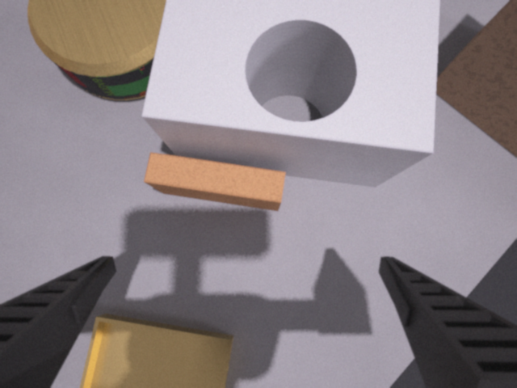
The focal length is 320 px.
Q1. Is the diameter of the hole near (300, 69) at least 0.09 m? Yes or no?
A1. no

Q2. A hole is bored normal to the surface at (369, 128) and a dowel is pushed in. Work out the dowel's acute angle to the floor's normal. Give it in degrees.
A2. 0

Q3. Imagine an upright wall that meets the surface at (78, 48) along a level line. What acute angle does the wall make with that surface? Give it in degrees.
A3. 90

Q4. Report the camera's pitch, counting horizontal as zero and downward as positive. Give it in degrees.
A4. 80

